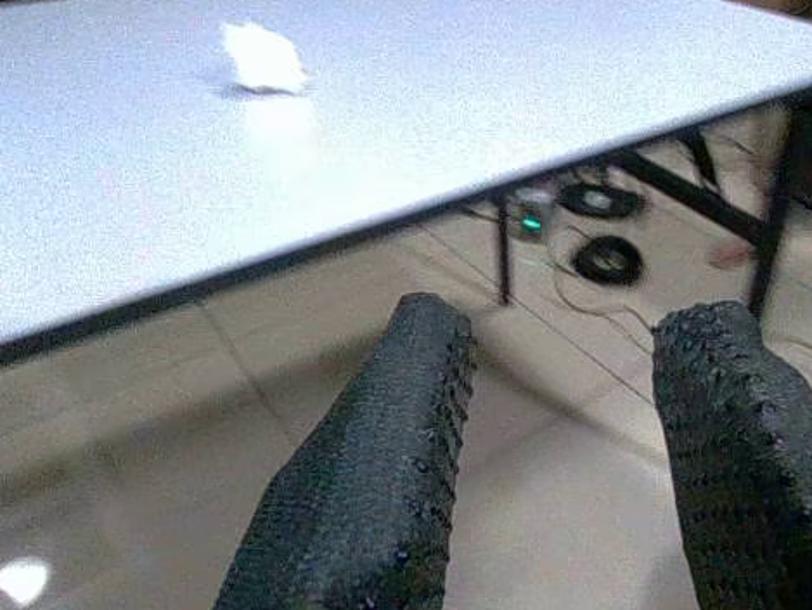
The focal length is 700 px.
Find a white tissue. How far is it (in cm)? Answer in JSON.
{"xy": [267, 63], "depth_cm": 56.8}
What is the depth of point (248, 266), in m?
0.379
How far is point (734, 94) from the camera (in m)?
0.561
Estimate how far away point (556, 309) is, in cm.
133.5
